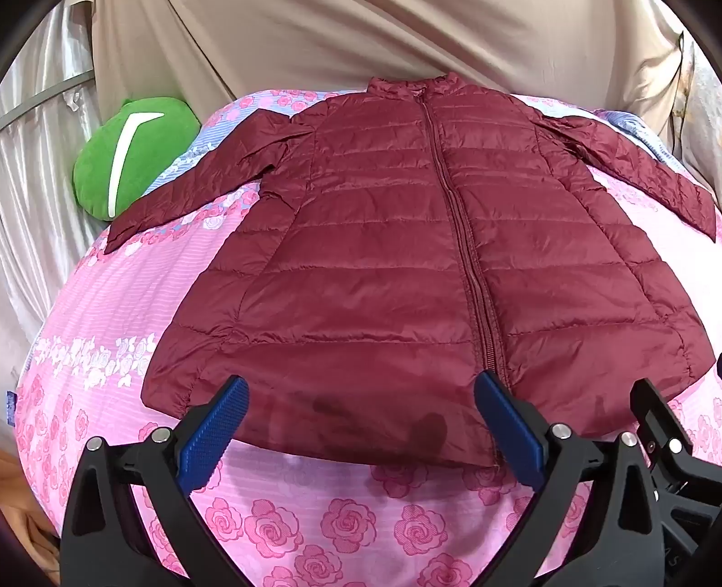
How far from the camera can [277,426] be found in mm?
146

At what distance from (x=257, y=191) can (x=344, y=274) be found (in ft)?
0.830

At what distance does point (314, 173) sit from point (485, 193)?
0.727 feet

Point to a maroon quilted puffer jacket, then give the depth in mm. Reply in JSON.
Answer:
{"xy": [406, 269], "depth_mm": 221}

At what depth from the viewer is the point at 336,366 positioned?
0.560 feet

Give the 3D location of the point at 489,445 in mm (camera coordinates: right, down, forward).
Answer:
(73, 86, 130)

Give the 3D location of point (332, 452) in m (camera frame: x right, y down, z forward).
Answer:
(-0.015, 0.087, 0.136)

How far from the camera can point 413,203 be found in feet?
0.911

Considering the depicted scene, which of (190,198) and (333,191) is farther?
(190,198)

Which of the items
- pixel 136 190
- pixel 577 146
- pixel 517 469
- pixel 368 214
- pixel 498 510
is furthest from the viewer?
pixel 136 190

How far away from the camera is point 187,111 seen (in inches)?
20.17

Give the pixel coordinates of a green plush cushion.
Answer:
(129, 151)

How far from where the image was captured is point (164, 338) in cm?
19.9

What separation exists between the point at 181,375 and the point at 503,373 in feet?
0.746

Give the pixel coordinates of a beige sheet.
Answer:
[361,43]

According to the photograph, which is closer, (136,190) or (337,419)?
(337,419)

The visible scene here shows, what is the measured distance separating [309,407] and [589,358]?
0.623ft

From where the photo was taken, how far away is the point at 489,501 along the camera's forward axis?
0.113 metres

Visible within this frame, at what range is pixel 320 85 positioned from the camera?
0.549 m

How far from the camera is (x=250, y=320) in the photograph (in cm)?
20.7

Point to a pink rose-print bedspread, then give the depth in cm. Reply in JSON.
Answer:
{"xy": [315, 519], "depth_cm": 12.0}
